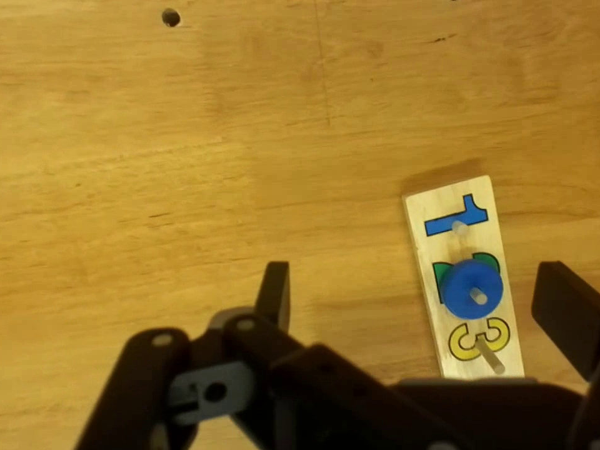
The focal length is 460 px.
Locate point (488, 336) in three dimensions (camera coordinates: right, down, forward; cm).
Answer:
(12.2, 7.2, 28.9)

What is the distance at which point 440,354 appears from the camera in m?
0.29

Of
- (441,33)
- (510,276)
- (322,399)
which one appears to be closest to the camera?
(322,399)

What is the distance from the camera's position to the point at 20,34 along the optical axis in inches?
10.21

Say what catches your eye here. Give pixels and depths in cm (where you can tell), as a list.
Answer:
- ring (458, 282)
- table (182, 188): 27.8 cm
- stand (444, 247): 27.8 cm

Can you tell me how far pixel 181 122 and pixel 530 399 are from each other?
9.18 inches

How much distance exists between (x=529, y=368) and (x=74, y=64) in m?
0.34

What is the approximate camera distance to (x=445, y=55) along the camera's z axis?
259mm

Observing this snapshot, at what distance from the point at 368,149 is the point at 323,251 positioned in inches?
2.70

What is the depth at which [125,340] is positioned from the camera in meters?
0.30

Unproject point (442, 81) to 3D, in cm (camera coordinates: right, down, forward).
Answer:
(8.3, -8.4, 26.3)

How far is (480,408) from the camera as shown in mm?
86

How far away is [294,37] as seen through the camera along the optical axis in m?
0.26

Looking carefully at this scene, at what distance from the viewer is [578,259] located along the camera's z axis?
28.6 centimetres

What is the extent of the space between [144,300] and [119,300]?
0.050ft

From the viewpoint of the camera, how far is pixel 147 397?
90 millimetres

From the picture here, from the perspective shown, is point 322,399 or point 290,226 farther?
point 290,226

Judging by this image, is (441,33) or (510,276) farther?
(510,276)
